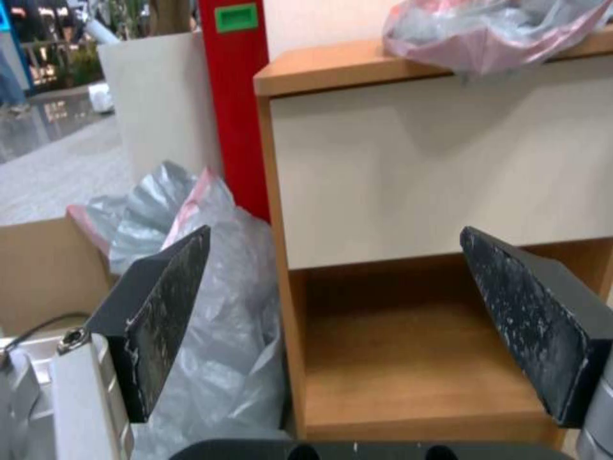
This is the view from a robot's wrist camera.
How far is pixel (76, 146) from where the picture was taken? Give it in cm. 249.1cm
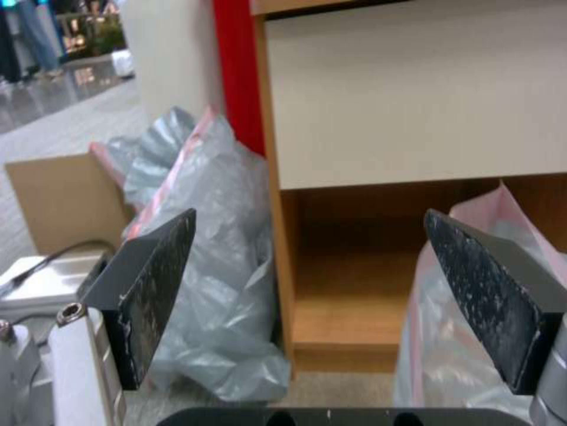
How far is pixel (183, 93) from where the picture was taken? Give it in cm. 91.5cm
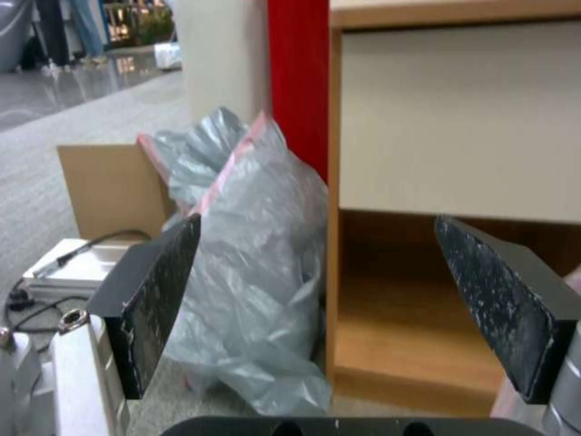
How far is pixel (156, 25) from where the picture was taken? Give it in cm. 481.9cm
